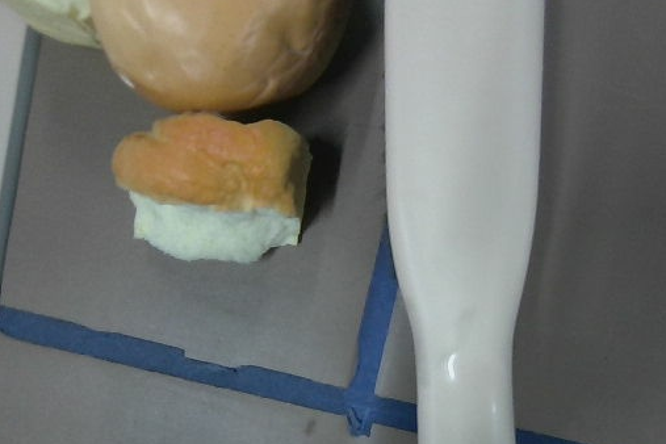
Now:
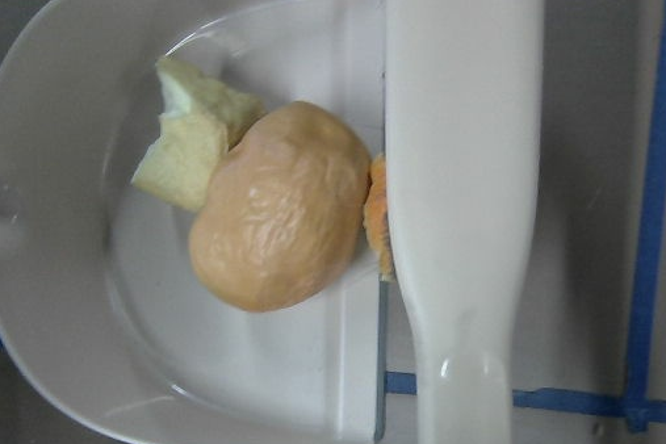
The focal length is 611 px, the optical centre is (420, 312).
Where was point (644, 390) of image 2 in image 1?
[374, 386]
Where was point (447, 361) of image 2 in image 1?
moved
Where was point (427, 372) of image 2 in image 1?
moved
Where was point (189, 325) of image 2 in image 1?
out of view
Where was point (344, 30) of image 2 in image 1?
out of view
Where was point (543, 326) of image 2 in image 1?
[262, 285]
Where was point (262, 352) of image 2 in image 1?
out of view
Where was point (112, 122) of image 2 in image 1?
out of view
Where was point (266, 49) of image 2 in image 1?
out of view
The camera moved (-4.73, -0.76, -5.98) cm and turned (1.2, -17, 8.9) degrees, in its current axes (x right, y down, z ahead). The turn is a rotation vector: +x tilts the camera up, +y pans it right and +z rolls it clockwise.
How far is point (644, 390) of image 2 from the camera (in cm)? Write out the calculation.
Same point in image 1: (374, 386)
Lens distortion: small
Without the rotation = (374, 386) rotated by (-1.2, 17, -8.9) degrees = (571, 393)
Shift in x = 571 - 644 = -73 px
Pixels from centre = 571 - 420 = 151 px
Depth = (focal length · move right - pixels from centre · move ahead) / shift = (611 · (-4.73) - 151 · (-5.98)) / (-73) = (-2890.03 - (-902.98)) / (-73) = -1987.05 / (-73) = 27.2 cm
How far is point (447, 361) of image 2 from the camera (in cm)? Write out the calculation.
Same point in image 1: it moved, so can't triangulate
Depth ≈ 15.0 cm
